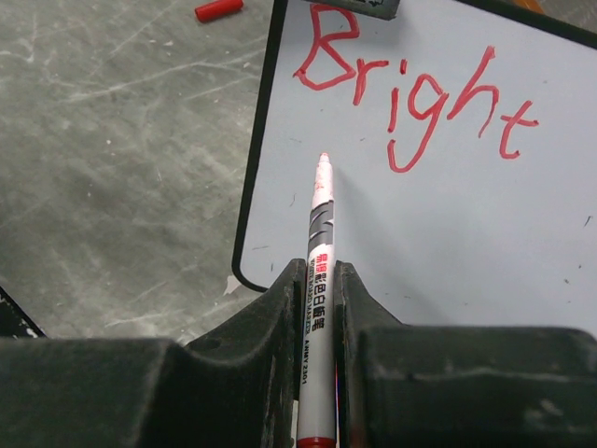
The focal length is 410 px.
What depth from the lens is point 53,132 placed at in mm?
328

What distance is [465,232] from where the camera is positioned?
0.228 m

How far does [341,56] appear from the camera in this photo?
0.600 feet

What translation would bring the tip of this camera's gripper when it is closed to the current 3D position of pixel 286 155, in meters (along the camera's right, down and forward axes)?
(-0.015, -0.055, 0.071)

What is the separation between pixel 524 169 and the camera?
198 millimetres

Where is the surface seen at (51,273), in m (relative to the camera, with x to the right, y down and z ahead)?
(-0.172, 0.034, 0.301)

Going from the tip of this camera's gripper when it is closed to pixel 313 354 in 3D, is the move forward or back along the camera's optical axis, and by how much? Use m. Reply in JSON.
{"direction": "back", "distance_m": 0.029}

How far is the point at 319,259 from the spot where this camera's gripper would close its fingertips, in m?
0.008

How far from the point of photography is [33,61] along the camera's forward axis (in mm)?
342

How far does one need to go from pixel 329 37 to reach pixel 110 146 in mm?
220

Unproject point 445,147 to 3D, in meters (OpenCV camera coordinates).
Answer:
(0.075, -0.039, 0.199)

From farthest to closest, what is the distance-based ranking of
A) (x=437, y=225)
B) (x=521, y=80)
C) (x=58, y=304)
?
(x=58, y=304) → (x=437, y=225) → (x=521, y=80)

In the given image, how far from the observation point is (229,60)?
360 mm

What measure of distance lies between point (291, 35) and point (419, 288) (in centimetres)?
17.2

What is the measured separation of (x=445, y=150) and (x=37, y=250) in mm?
284

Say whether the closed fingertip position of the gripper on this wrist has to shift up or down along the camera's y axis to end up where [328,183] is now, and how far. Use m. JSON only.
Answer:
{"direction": "up", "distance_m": 0.035}

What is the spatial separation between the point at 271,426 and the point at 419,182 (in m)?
0.165

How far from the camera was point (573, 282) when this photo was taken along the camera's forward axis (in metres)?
0.236

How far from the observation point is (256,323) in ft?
0.311

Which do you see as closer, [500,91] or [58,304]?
[500,91]

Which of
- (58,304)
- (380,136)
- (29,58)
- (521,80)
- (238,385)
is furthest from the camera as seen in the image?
(29,58)

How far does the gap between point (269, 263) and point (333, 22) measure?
0.154m

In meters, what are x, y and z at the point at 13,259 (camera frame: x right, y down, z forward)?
(-0.197, 0.025, 0.301)

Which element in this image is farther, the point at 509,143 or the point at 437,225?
the point at 437,225

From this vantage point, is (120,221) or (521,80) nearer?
(521,80)

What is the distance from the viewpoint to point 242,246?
10.55 inches

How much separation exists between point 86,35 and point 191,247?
20.2 centimetres
